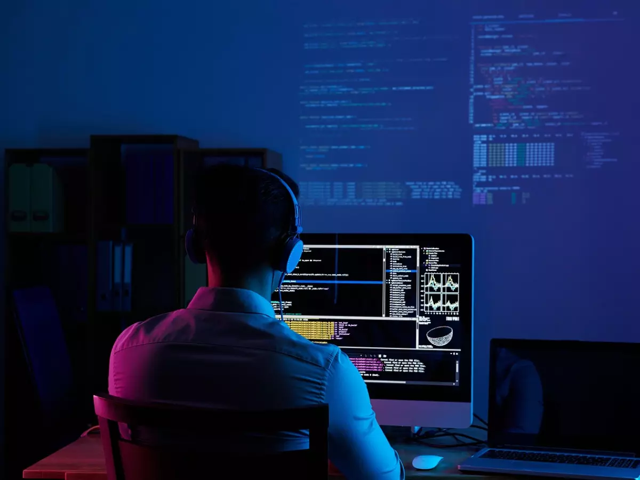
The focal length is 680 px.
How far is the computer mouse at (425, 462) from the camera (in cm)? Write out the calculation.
Opposite edges: (412, 460), (441, 460)
Actual size ≈ 7.7 cm
Apparent size = 441 − 412 = 29 px
Depth = focal length × actual size / apparent size = 680 × 7.7 / 29 = 180.6 cm
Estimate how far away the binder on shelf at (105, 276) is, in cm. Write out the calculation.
Opposite edges: (104, 240), (104, 311)
Actual size ≈ 33.6 cm
Apparent size = 311 − 240 = 71 px
Depth = focal length × actual size / apparent size = 680 × 33.6 / 71 = 321.8 cm
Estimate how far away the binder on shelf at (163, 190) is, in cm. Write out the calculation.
Opposite edges: (164, 148), (164, 224)
Actual size ≈ 35.6 cm
Apparent size = 224 − 148 = 76 px
Depth = focal length × actual size / apparent size = 680 × 35.6 / 76 = 318.5 cm
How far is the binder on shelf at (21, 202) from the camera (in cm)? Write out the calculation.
Opposite edges: (19, 163), (18, 232)
Actual size ≈ 32.8 cm
Apparent size = √((19 − 18)² + (232 − 163)²) = 69 px
Depth = focal length × actual size / apparent size = 680 × 32.8 / 69 = 323.2 cm
